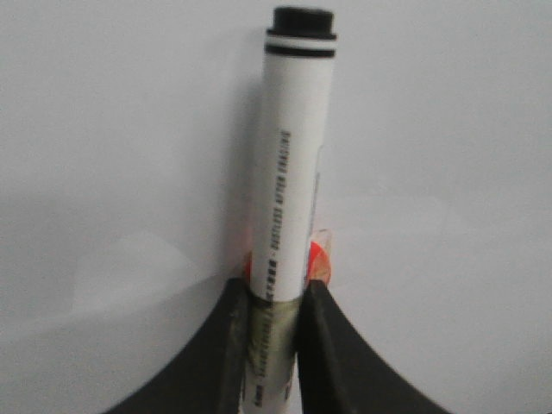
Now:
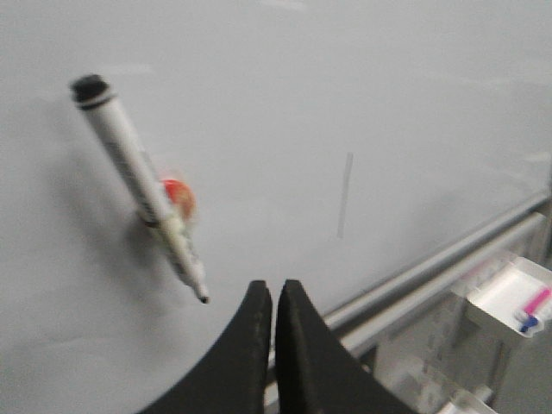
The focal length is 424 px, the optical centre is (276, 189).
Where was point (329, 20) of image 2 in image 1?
out of view
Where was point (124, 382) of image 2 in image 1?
out of view
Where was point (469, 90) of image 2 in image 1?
out of view
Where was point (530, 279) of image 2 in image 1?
out of view
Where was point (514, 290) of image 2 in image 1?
out of view
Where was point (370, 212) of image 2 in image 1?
out of view
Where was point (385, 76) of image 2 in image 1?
out of view
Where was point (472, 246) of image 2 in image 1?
out of view
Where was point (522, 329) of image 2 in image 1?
out of view
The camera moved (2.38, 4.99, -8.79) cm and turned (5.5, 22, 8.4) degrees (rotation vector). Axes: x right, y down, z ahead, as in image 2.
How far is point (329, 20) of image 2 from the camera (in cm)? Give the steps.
Same point in image 1: out of view, so can't triangulate
Estimated depth ≈ 26.2 cm
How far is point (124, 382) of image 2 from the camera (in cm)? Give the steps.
Same point in image 1: out of view, so can't triangulate
Estimated depth ≈ 24.2 cm
